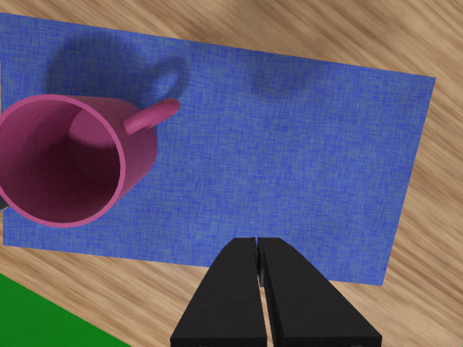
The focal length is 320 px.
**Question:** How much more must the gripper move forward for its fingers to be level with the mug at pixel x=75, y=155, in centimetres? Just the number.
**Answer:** 15.5

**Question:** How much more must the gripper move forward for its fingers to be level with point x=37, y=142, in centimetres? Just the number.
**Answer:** 10.8

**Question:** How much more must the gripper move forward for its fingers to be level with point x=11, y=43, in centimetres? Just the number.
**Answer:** 16.0

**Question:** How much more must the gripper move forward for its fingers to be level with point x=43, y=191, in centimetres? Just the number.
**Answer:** 9.0

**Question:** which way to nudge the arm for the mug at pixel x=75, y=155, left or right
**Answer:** left

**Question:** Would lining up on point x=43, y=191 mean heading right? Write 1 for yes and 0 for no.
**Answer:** 0

